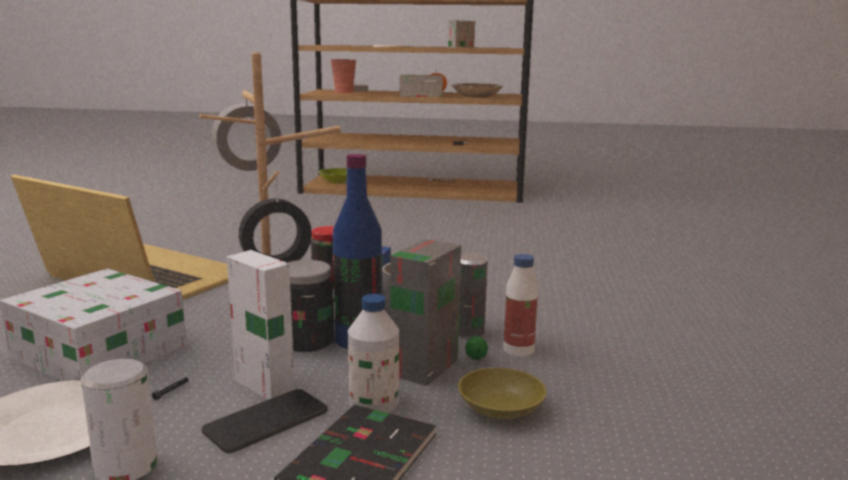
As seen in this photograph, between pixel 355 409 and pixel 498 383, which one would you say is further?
pixel 498 383

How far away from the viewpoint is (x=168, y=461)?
79.2cm

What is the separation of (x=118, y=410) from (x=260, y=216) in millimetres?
414

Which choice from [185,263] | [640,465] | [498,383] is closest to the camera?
[640,465]

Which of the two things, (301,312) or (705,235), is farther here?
(705,235)

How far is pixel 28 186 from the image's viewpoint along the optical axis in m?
1.28

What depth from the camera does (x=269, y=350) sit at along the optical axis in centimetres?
90.4

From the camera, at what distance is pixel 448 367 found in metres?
1.02

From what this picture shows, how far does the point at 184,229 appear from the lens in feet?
5.71

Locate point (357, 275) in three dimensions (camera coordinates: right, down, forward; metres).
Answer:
(-0.101, 0.054, 1.047)

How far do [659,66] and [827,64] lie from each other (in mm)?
919

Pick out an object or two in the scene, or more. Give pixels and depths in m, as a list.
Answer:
- laptop (105, 239): 1.220 m

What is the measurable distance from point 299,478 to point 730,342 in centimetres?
74.9

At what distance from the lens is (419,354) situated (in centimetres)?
96.4

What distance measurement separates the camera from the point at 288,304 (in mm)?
913

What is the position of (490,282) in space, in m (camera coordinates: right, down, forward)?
(0.134, 0.086, 1.392)

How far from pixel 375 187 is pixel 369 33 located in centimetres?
225.7

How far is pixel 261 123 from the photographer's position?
3.667ft
